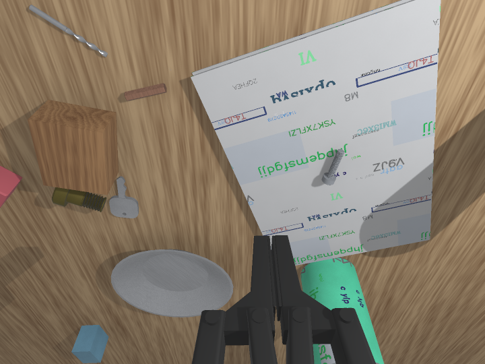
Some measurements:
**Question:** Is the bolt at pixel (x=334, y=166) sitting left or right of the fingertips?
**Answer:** Right

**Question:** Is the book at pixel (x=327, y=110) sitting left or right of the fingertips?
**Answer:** Right

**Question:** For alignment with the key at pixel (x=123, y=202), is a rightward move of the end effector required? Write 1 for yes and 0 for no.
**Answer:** 0

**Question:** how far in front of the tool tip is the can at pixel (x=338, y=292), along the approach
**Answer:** ~9.9 centimetres

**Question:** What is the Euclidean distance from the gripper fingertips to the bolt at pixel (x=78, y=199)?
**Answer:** ~23.2 centimetres

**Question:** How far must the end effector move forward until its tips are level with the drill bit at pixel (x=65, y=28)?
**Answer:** ~14.8 centimetres

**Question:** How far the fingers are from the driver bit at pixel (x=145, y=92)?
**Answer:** ~16.7 centimetres

